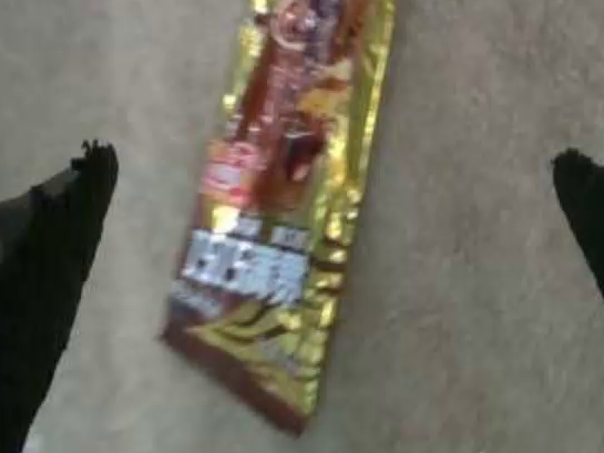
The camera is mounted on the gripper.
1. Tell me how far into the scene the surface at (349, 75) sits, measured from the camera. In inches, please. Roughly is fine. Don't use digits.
Eight inches
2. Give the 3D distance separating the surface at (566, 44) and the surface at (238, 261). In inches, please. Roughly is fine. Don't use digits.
Six inches
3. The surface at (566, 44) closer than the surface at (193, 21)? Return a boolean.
True
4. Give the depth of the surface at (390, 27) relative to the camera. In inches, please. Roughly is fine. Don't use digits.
Eight inches
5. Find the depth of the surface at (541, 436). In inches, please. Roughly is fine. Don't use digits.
Eight inches
